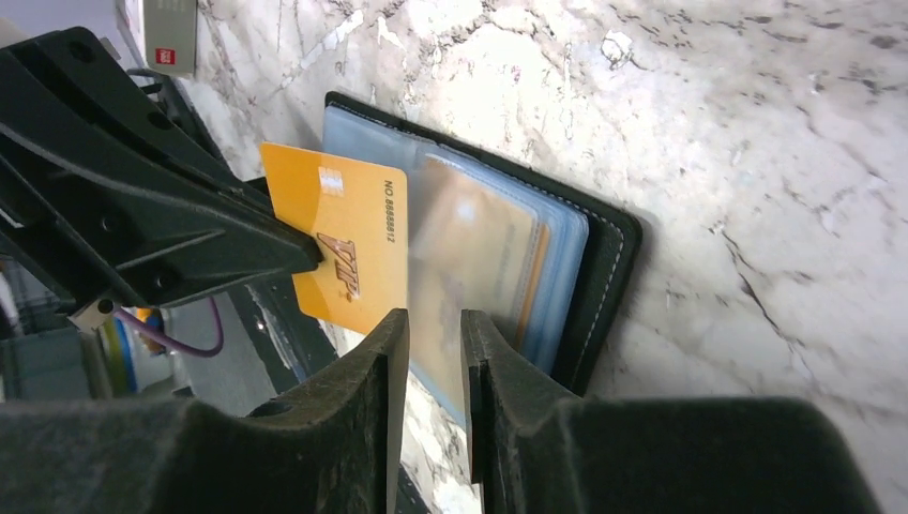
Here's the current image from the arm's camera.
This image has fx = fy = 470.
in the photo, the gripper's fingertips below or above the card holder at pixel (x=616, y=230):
below
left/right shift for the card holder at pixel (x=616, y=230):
1.8 in right
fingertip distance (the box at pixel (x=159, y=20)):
13.1 in
